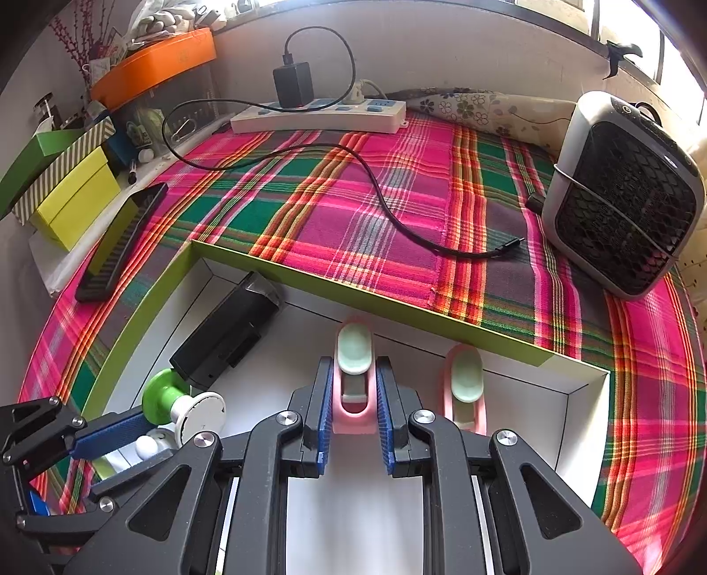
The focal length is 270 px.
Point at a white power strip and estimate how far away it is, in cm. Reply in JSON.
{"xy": [384, 116], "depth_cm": 26.7}
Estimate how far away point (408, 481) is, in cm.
9.9
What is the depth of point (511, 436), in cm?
6.4
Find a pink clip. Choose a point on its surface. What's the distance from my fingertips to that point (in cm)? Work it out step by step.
Where the fingertips would meet: pixel (353, 371), depth ≈ 12.9 cm
Pink clip: pixel (352, 418), depth ≈ 9.9 cm
Forward = object depth - fingertip depth = 9.9 - 12.9 = -3.0 cm
Right of the fingertips ≈ -0.1 cm
Down from the fingertips ≈ 1.1 cm
Distance = sqrt(forward^2 + right^2 + down^2) = sqrt((-3.0)^2 + (-0.1)^2 + 1.1^2) = 3.2 cm
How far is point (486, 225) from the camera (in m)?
0.18
